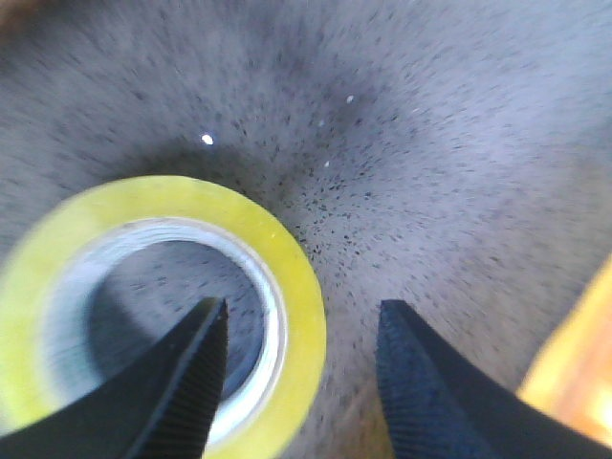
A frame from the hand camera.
From the camera's point of view, is the point at (154, 256) more than 10 cm away? Yes.
I need to know: is the point at (516, 97) over 10 cm from the camera? Yes.
how about the point at (216, 283), is it farther than 10 cm from the camera Yes.
hey which is further back, the point at (543, 216) or the point at (108, 130) The point at (543, 216).
Tell me the distance from the viewpoint to the point at (274, 53). (in centimeters) About 23.0 cm.
Camera distance of the point at (547, 231)? (in centimeters) About 24.5 cm.
how far the point at (274, 53) from the point at (547, 231)
(in centimeters) About 16.5 cm.
